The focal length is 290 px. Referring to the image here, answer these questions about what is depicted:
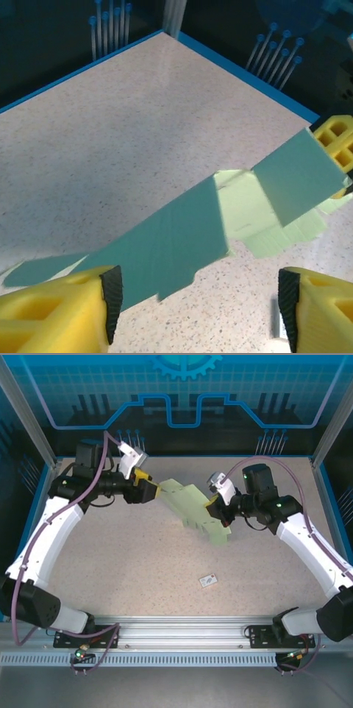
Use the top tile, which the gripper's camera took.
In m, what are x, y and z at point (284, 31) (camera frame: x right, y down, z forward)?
(0.262, -0.349, 0.670)

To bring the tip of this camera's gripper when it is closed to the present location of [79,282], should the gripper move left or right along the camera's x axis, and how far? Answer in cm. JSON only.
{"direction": "left", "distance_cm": 3.4}

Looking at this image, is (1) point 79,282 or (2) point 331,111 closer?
(1) point 79,282

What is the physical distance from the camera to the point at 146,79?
665 millimetres

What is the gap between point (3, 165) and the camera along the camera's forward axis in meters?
0.471

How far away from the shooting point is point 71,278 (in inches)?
3.23

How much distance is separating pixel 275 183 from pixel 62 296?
12.2 cm

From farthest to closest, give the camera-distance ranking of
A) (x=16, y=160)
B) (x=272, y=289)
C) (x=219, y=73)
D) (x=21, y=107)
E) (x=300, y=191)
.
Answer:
(x=219, y=73)
(x=21, y=107)
(x=16, y=160)
(x=272, y=289)
(x=300, y=191)

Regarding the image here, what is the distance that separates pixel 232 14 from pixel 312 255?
23.98 inches

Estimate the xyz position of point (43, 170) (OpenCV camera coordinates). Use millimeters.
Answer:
(-216, -9, 479)

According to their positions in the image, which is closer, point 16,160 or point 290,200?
point 290,200

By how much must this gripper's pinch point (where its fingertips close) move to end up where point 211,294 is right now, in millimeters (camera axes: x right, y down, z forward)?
(45, 139, 322)

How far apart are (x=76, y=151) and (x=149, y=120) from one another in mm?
161

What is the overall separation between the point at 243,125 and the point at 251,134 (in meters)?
0.026

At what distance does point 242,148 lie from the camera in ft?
1.971

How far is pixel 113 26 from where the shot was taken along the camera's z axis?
665 millimetres

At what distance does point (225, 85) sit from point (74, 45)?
357 millimetres

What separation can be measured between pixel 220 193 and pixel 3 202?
39.5 centimetres

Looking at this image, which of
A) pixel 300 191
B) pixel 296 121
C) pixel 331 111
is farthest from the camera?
pixel 296 121

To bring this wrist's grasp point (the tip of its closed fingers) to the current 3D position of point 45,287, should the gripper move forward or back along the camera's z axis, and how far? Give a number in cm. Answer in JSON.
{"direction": "back", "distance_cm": 1.7}

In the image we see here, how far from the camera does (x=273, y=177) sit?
157 millimetres

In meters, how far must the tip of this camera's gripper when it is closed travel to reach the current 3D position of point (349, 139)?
0.164

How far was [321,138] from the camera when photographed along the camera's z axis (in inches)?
8.21

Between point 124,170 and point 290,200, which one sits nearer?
point 290,200

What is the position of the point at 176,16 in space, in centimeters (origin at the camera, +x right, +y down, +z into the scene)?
(0.2, -44.5, 78.8)

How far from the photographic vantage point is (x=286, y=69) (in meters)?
0.720

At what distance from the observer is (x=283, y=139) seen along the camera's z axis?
0.644 m
